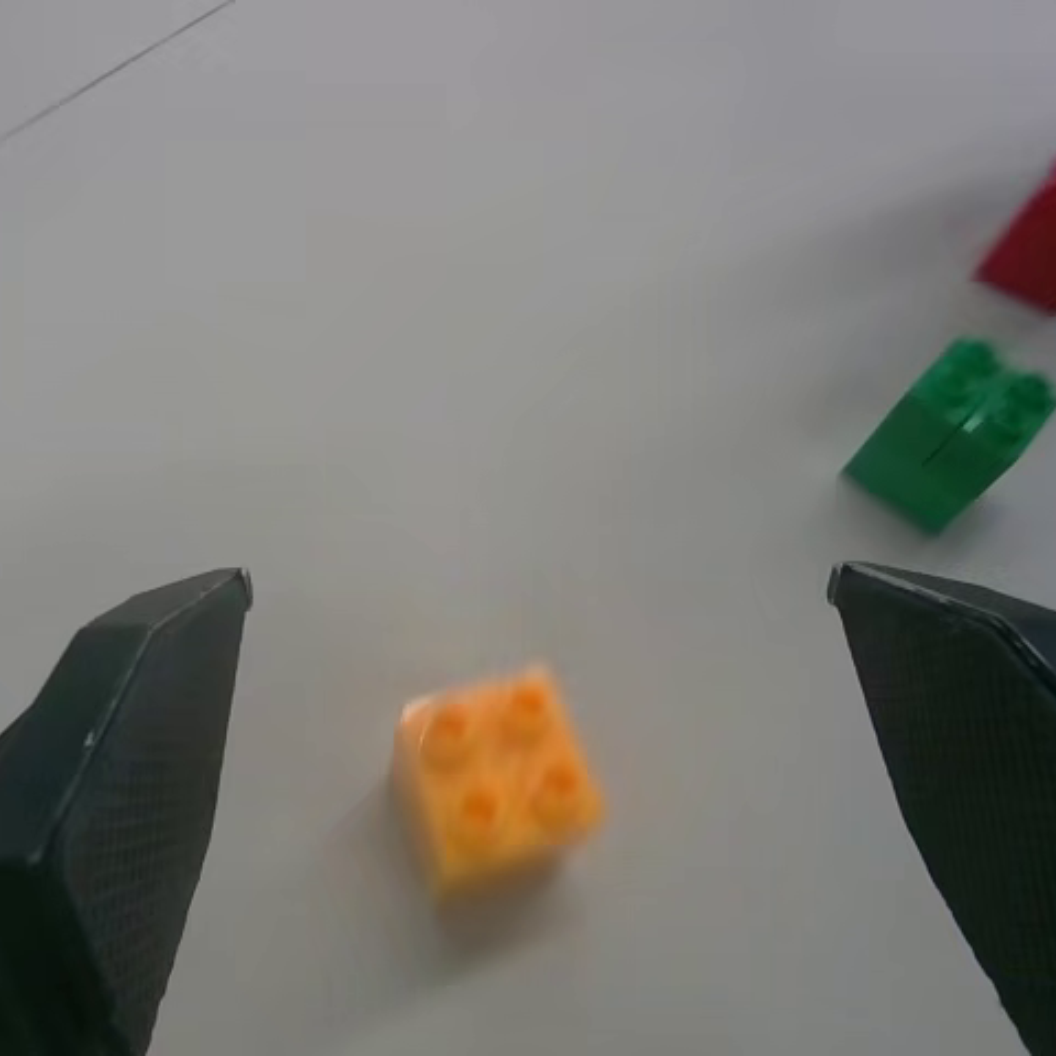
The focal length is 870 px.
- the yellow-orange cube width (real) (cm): 4
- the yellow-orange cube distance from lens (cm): 15
